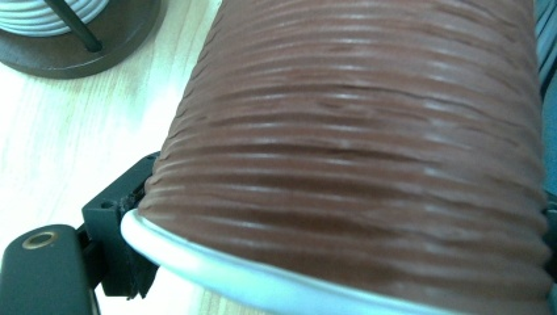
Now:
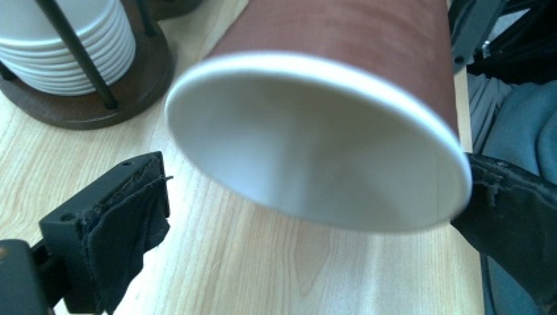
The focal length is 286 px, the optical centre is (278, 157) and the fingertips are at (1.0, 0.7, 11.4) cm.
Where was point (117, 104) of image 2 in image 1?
[101, 45]
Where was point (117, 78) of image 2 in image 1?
[96, 12]
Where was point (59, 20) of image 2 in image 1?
out of view
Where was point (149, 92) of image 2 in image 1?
[137, 29]
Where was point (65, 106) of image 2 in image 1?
[39, 51]
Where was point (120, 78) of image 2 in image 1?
[99, 12]
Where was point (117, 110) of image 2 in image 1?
[102, 53]
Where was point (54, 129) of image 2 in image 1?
[33, 78]
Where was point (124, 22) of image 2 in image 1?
out of view
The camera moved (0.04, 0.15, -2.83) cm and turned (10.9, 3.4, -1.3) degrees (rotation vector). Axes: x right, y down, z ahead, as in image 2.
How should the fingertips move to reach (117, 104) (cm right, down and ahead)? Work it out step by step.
In image 1: (101, 45)
Lens distortion: small
Corrected for the turn = (101, 45) rotated by (-10.9, -3.4, 1.3) degrees = (89, 97)
Parallax in x = 89 - 117 = -28 px
Pixels from centre = 89 - 278 = -189 px
Depth = (focal length * move right - pixels from centre * move ahead) / parallax = (286 * 0.04 - (-189) * (-2.83)) / (-28) = (11.44 - 534.87) / (-28) = -523.43 / (-28) = 18.7 cm
Right of the camera = (x - centre x) * depth / focal length = (117 - 278) * 18.7 / 286 = -10.5 cm
Down from the camera = (y - centre y) * depth / focal length = (104 - 157) * 18.7 / 286 = -3.5 cm
Offset = (right, down, depth) - fingertips = (-10.5, -3.5, 18.7) - (1.0, 0.7, 11.4) = (-11.5, -4.2, 7.3) cm
Between the fingers? no
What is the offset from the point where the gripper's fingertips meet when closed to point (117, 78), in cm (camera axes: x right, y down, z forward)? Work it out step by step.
In image 1: (96, 12)
Lens distortion: small
Corrected for the turn = (96, 12) rotated by (-10.9, -3.4, 1.3) degrees = (89, 67)
Parallax in x = 89 - 117 = -28 px
Pixels from centre = 89 - 278 = -189 px
Depth = (focal length * move right - pixels from centre * move ahead) / parallax = (286 * 0.04 - (-189) * (-2.83)) / (-28) = (11.44 - 534.87) / (-28) = -523.43 / (-28) = 18.7 cm
Right of the camera ≈ -10.6 cm
Down from the camera ≈ -5.3 cm
Offset = (right, down, depth) - fingertips = (-10.6, -5.3, 18.7) - (1.0, 0.7, 11.4) = (-11.6, -6.0, 7.3) cm
Between the fingers? no
